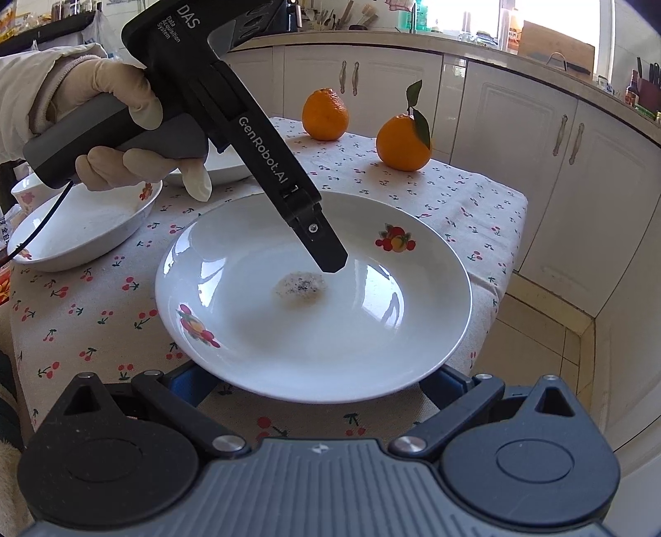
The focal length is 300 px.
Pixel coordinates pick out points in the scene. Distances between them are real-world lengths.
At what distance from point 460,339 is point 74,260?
26.6cm

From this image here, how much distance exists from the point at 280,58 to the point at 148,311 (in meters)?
1.460

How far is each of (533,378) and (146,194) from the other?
1053 mm

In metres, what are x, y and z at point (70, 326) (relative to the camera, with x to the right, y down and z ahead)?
(-0.175, 0.030, 0.163)

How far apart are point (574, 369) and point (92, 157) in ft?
4.111

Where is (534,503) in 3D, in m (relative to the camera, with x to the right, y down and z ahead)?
(0.037, 0.038, 0.032)

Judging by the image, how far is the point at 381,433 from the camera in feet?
0.430

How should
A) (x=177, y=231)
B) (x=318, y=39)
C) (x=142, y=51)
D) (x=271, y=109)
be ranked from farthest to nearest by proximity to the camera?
(x=271, y=109), (x=318, y=39), (x=177, y=231), (x=142, y=51)

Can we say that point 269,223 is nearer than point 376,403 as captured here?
No

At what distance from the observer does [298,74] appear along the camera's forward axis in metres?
1.162

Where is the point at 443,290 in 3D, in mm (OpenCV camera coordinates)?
(69, 4, 163)

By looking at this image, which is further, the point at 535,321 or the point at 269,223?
the point at 535,321

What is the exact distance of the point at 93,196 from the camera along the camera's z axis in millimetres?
286

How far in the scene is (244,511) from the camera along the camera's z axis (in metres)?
0.039

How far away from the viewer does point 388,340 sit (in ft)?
0.499

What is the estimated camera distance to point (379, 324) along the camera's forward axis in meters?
0.163

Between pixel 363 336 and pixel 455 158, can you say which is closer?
pixel 363 336

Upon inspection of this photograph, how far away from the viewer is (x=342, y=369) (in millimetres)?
136

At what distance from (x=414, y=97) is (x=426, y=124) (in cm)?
3.9

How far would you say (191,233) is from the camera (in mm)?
172

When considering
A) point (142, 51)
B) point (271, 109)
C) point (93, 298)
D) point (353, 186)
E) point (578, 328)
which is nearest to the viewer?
point (142, 51)

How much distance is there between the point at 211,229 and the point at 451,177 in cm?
37.0

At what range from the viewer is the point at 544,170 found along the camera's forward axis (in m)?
0.747
